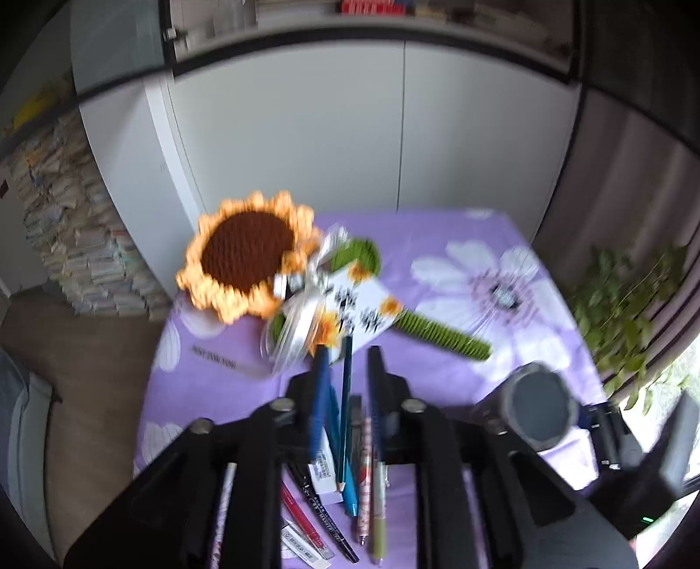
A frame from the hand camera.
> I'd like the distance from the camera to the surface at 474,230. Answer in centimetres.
About 42.8cm from the camera.
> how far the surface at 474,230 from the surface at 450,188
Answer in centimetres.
I'd say 28.5cm.
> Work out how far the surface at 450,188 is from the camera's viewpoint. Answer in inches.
25.8in or so.
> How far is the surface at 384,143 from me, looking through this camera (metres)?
I'd say 0.554m.
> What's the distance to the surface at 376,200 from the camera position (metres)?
Its depth is about 0.672m.
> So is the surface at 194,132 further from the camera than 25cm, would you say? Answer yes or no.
Yes.
